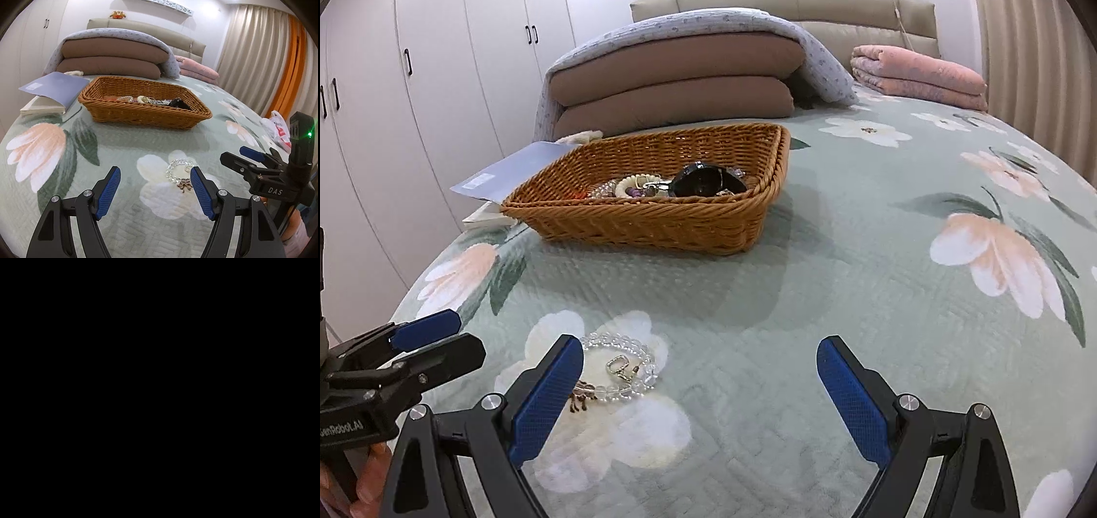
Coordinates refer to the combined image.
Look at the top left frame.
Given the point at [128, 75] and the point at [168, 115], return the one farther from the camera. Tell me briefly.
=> The point at [128, 75].
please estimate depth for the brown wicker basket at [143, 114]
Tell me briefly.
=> Around 23 centimeters.
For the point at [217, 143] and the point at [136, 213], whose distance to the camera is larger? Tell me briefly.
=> The point at [217, 143], I'd say.
